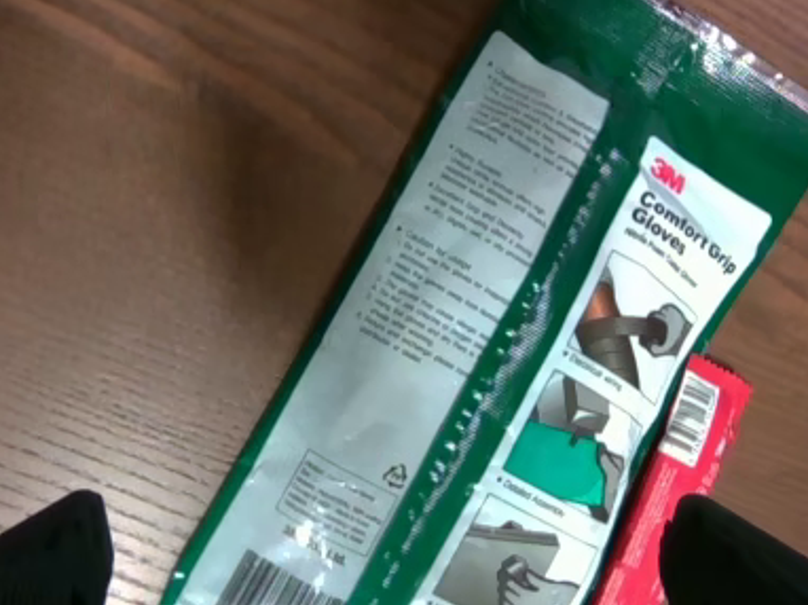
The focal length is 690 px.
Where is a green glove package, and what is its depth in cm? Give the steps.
Location: (618, 149)
Edge pixels: (337, 291), (642, 460)
Apparent size = √((642 − 337)² + (460 − 291)²) = 349 px
Real size ≈ 12.6 cm
Distance = focal length × real size / apparent size = 690 × 12.6 / 349 = 24.9 cm
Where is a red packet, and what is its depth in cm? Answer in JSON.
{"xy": [718, 392], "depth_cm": 26.1}
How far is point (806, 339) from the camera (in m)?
0.277
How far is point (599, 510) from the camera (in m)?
0.240
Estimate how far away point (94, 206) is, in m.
0.225
